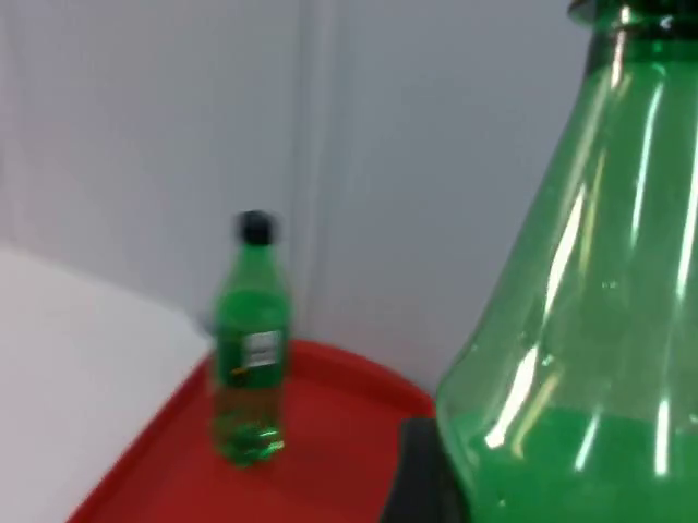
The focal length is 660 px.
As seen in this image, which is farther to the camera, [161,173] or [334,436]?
[161,173]

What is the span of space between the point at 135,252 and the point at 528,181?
1.476ft

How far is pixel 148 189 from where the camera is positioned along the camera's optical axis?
2.347 ft

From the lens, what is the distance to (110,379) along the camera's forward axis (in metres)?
0.676

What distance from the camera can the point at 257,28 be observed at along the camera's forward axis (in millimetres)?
583

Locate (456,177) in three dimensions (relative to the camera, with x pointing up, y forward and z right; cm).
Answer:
(9.0, 57.9, 9.5)

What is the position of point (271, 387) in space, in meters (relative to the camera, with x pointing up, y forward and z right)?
(-0.090, 0.561, -0.065)

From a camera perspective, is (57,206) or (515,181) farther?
(57,206)

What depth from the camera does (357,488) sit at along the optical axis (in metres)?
0.592

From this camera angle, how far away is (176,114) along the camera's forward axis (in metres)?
0.656

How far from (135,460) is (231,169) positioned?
0.288 meters

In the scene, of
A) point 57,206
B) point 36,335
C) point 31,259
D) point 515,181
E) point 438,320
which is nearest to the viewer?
point 515,181

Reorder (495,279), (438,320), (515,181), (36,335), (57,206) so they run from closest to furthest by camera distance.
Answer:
(515,181) → (495,279) → (438,320) → (36,335) → (57,206)

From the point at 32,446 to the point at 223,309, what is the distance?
9.12 inches

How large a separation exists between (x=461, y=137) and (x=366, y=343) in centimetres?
24.8

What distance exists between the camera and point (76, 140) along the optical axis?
2.356ft

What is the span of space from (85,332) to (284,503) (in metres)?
0.317

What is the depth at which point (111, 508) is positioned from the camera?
0.541m

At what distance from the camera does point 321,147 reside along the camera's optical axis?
0.615 meters

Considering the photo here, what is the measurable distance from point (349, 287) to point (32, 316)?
364 millimetres

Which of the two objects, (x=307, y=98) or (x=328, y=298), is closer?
(x=307, y=98)

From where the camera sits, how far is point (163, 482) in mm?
570

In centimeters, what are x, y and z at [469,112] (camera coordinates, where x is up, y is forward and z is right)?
(13.8, 54.8, 10.0)
